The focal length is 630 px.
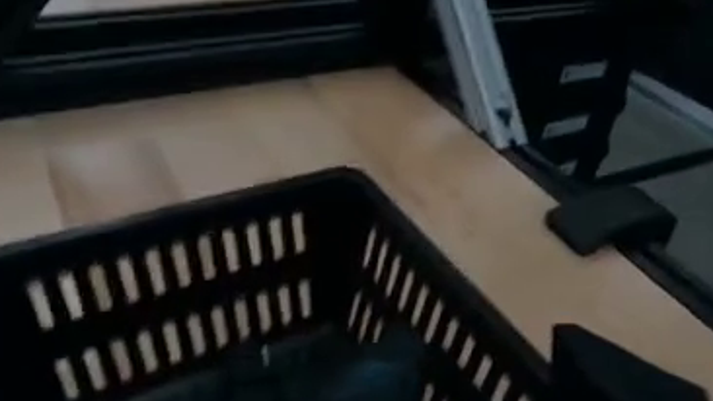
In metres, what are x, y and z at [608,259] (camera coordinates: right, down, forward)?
(0.103, 0.024, 0.246)

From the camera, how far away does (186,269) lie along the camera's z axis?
198 mm

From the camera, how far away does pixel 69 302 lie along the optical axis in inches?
7.04

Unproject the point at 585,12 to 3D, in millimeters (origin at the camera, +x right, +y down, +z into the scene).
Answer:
(158, -129, 425)

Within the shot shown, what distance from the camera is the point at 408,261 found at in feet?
0.56

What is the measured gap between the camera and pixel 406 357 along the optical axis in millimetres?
89

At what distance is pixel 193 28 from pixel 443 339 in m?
0.28

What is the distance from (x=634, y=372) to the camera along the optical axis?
0.257ft

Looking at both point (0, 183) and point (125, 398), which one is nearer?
point (125, 398)

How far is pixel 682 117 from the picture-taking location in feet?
6.48

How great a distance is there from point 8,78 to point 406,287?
0.24 m

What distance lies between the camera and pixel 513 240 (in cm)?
25.5

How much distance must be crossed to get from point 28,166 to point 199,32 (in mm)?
131

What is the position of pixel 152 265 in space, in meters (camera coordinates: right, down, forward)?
(-0.057, 0.019, 0.188)

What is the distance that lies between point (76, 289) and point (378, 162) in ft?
0.52

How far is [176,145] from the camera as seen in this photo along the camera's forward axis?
1.018 ft

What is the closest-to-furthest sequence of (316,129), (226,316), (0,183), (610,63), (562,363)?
(562,363), (226,316), (0,183), (316,129), (610,63)

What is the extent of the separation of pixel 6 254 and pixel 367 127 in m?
0.20

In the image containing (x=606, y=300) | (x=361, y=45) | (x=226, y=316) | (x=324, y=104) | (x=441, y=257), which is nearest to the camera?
(x=441, y=257)

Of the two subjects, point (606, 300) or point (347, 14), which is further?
point (347, 14)

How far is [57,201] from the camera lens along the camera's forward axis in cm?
27.1

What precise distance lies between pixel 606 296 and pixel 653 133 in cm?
187.6

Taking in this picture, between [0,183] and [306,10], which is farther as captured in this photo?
[306,10]
